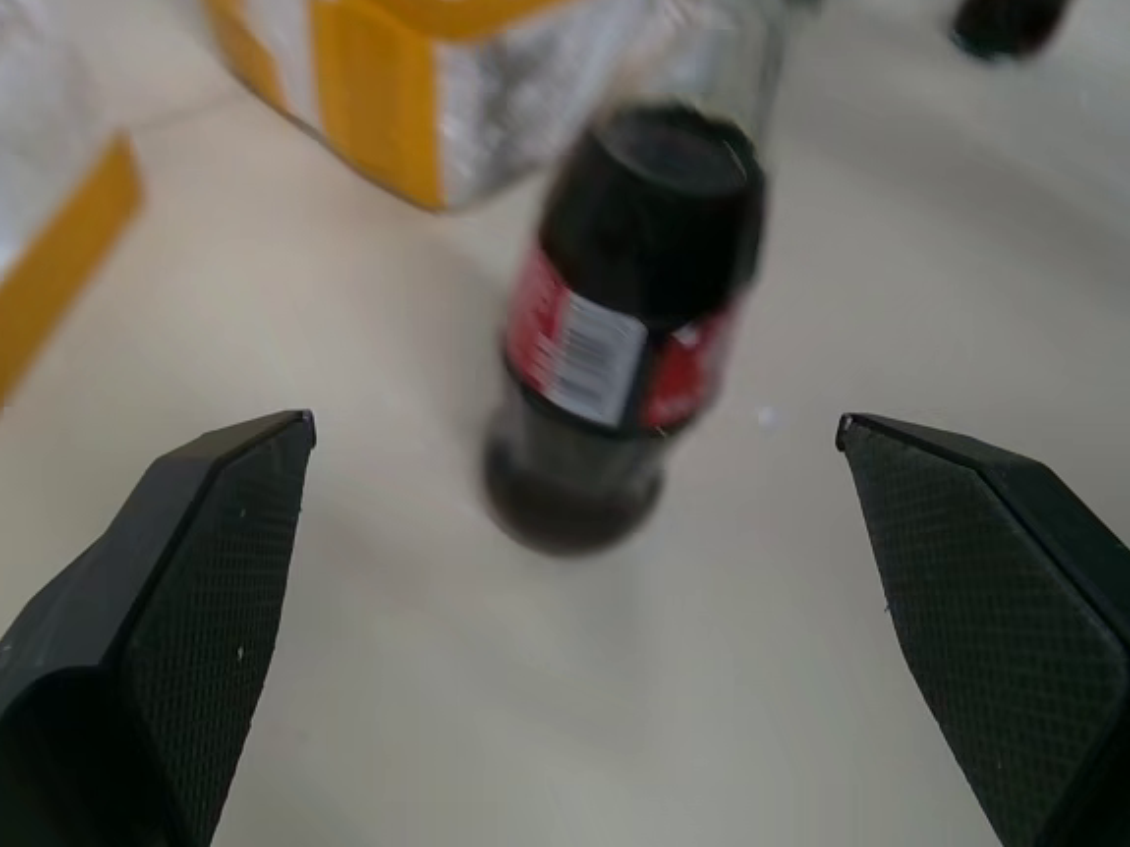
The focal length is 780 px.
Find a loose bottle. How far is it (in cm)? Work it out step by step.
Position in the image: (633, 337)
Edge pixels: (552, 188), (759, 251)
Apparent size = sqrt((759 - 552)^2 + (251 - 188)^2) = 216 px
Physical size: about 4.4 cm
Depth = focal length * physical size / apparent size = 780 * 4.4 / 216 = 15.9 cm
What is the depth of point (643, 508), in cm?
23.5
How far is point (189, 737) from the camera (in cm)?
6.6
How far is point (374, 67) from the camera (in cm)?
26.8
